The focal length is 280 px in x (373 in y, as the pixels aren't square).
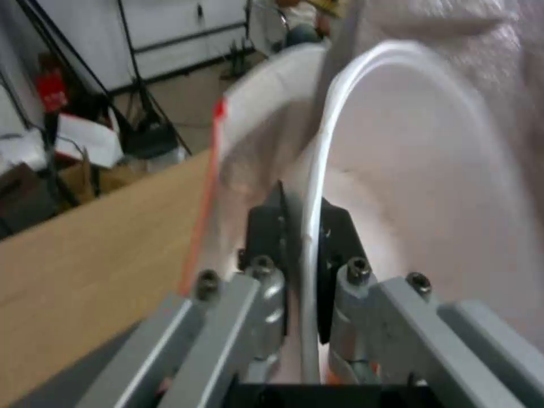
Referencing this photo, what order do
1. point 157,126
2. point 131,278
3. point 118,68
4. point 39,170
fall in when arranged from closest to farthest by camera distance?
point 131,278 → point 39,170 → point 157,126 → point 118,68

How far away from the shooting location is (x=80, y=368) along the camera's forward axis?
13.80 inches

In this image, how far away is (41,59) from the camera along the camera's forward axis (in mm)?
2033

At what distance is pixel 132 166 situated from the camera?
1740 millimetres

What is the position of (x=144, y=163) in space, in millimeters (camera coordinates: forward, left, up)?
(1765, 816, 202)

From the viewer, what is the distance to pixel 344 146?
7.89 inches

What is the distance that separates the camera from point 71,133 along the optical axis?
1451 mm

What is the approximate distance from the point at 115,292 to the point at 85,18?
245.1cm

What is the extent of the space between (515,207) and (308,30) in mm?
1650

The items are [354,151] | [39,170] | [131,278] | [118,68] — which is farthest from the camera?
[118,68]

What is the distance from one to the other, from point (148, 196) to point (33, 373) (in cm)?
26.6

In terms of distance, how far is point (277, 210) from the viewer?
122mm

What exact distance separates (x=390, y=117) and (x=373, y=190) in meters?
0.044

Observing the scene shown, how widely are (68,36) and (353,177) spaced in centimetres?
273.1

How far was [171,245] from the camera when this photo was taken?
1.537 ft

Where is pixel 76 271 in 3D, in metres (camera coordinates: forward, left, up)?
(0.435, 0.312, -0.079)

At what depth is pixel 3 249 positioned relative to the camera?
0.462m

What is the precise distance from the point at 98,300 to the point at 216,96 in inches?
89.30

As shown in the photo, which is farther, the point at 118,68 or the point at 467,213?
the point at 118,68

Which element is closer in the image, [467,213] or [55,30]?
[467,213]

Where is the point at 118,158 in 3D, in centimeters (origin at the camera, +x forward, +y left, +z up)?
(161.0, 90.3, 20.7)

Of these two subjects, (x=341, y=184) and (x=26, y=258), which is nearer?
(x=341, y=184)

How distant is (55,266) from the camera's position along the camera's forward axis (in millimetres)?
441
